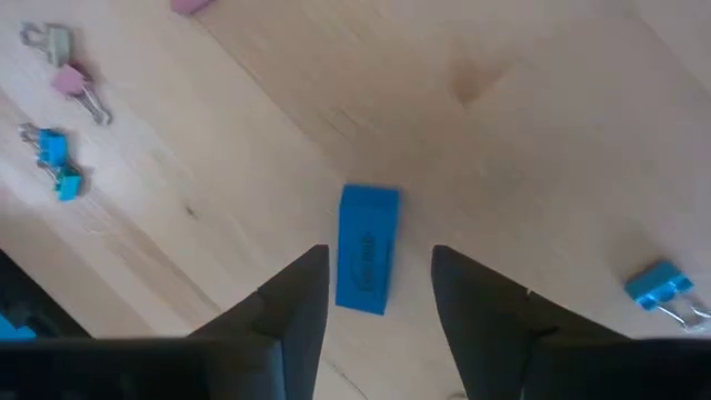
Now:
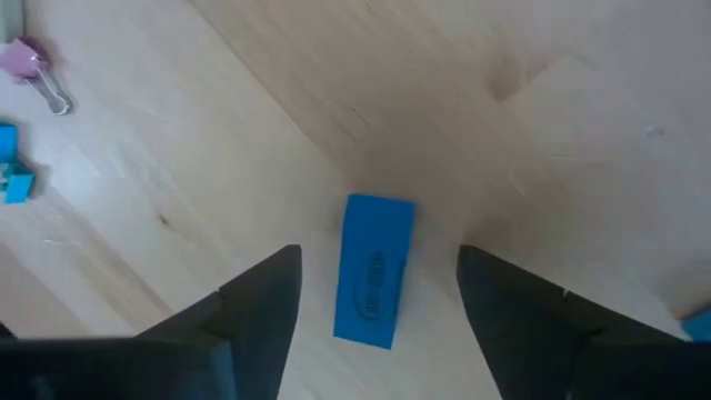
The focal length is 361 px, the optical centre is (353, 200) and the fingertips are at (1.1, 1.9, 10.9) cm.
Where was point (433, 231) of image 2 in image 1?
[416, 213]
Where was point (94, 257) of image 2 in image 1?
[132, 244]
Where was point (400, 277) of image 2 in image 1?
[389, 254]
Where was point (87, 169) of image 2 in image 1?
[124, 170]
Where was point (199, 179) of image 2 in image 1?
[217, 175]
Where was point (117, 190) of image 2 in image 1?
[150, 187]
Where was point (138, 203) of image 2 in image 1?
[167, 197]
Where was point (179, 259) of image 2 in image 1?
[203, 244]
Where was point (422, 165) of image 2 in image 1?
[404, 158]
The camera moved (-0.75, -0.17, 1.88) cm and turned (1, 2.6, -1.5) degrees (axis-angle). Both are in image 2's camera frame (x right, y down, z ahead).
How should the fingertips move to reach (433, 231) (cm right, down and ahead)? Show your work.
In image 1: (416, 213)
Lens distortion: small
Without the rotation = (416, 213) rotated by (-1, -2.6, 1.5) degrees = (399, 221)
Disparity in x = 399 - 433 = -34 px
Pixels from centre = 399 - 353 = 46 px
Depth = (focal length · move right - pixels from centre · move ahead) / disparity = (361 · (-0.75) - 46 · 1.88) / (-34) = (-270.75 - 86.48) / (-34) = -357.23 / (-34) = 10.5 cm
Right of the camera = (x - centre x) · depth / focal length = (433 - 353) · 10.5 / 361 = 2.3 cm
Down from the camera = (y - centre y) · depth / focal length = (231 - 200) · 10.5 / 361 = 0.9 cm
Offset = (right, down, depth) - fingertips = (2.3, 0.9, 10.5) - (1.1, 1.9, 10.9) = (1.2, -1.0, -0.4) cm
Between the fingers? maybe
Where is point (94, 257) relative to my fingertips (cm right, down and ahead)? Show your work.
In image 1: (132, 244)
Lens distortion: small
Without the rotation = (132, 244) rotated by (-1, -2.6, 1.5) degrees = (107, 246)
Disparity in x = 107 - 94 = 13 px
Pixels from centre = 107 - 353 = -246 px
Depth = (focal length · move right - pixels from centre · move ahead) / disparity = (361 · (-0.75) - (-246) · 1.88) / 13 = (-270.75 - (-462.48)) / 13 = 191.73 / 13 = 14.7 cm
Right of the camera ≈ -10.7 cm
Down from the camera ≈ 2.3 cm
Offset = (right, down, depth) - fingertips = (-10.7, 2.3, 14.7) - (1.1, 1.9, 10.9) = (-11.8, 0.4, 3.8) cm
Between the fingers? no
